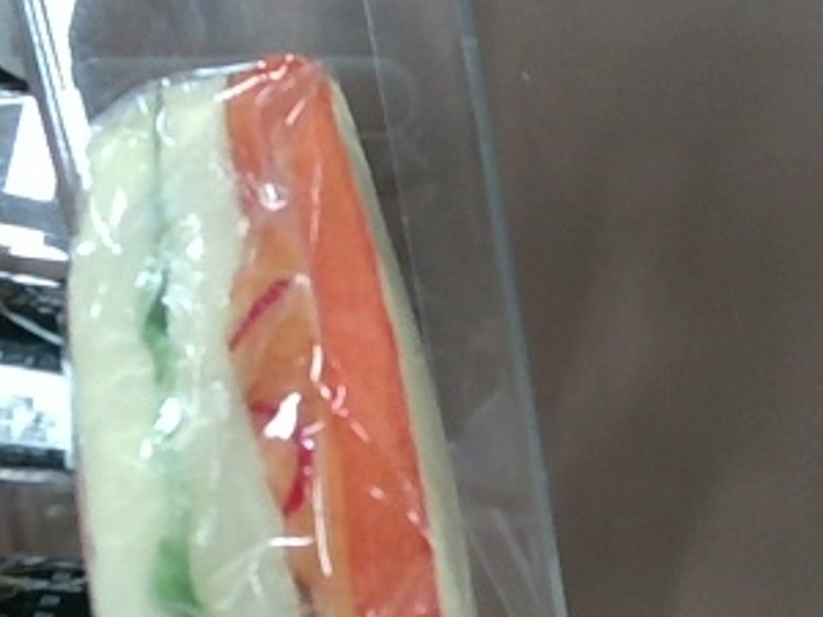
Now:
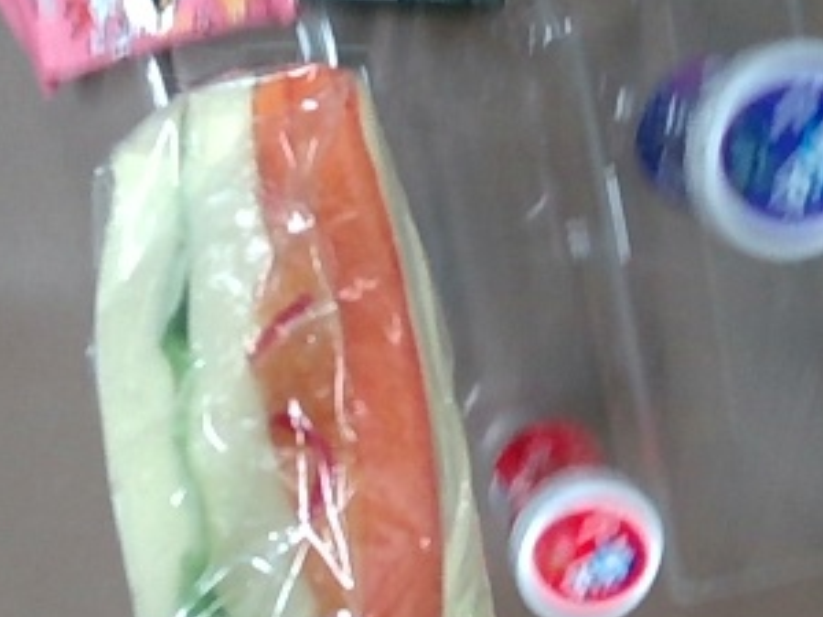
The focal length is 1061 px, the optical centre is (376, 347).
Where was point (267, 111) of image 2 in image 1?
moved
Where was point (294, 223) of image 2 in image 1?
moved
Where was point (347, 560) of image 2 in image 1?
moved
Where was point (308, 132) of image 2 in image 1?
moved
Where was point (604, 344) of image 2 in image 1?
out of view
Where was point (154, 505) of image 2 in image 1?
moved
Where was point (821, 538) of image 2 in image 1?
out of view
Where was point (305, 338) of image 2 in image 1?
moved
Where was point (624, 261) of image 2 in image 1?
out of view
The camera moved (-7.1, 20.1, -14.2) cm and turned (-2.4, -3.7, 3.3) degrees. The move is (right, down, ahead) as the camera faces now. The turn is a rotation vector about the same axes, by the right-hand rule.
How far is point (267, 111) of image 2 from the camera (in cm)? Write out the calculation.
Match in image 1: it moved, so can't triangulate
Depth by eye ≈ 17.2 cm
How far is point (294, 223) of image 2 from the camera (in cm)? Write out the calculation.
Match in image 1: it moved, so can't triangulate
Depth by eye ≈ 16.5 cm
